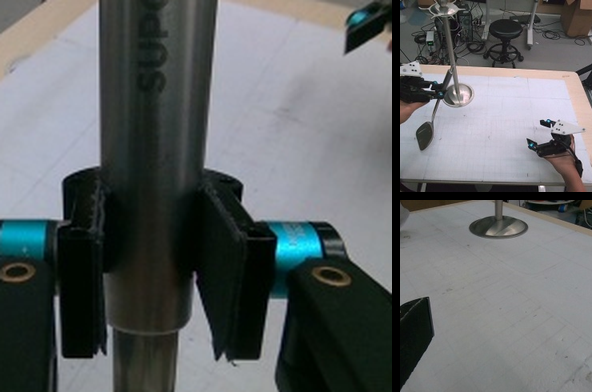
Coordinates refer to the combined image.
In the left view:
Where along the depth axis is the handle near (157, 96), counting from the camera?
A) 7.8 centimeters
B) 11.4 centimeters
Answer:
A
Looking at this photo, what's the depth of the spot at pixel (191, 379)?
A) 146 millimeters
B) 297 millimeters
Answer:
B
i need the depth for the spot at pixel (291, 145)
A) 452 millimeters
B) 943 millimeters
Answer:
A
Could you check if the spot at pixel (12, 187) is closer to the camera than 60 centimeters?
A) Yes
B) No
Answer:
A
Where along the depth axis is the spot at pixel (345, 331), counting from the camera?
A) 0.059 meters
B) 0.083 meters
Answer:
A
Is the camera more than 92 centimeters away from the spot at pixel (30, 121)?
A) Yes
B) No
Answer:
B
